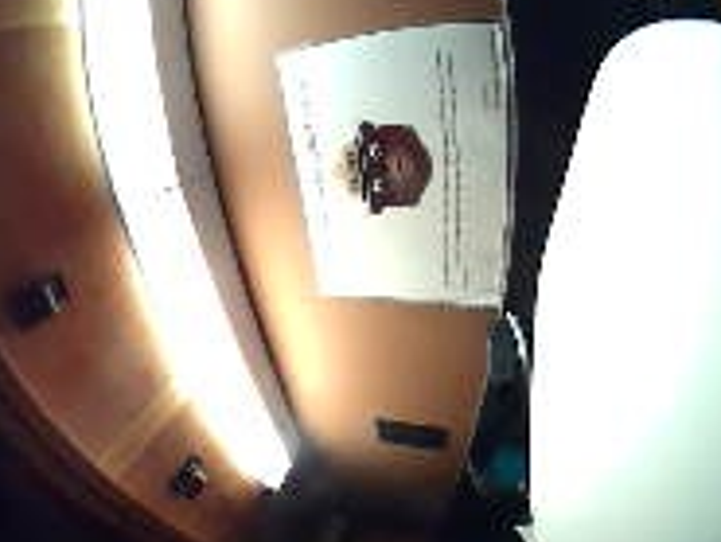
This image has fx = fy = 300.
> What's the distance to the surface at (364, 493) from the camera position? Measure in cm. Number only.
72.6
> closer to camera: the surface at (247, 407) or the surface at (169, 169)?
surface at (169, 169)
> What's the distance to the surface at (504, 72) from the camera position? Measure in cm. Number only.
22.4
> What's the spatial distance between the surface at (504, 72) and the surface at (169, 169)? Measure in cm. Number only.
36.1
